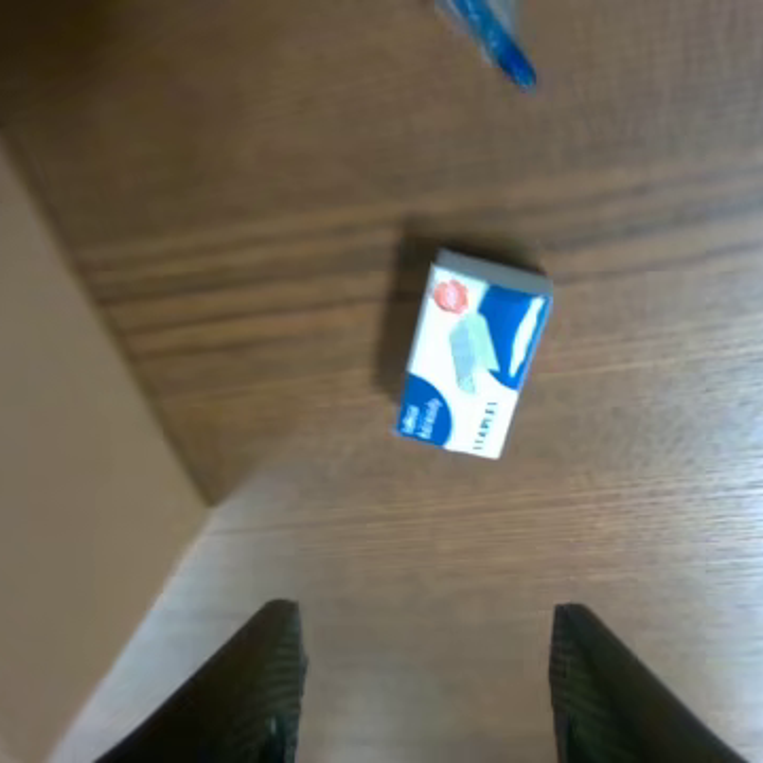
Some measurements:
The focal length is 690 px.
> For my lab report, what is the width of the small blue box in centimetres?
2.9
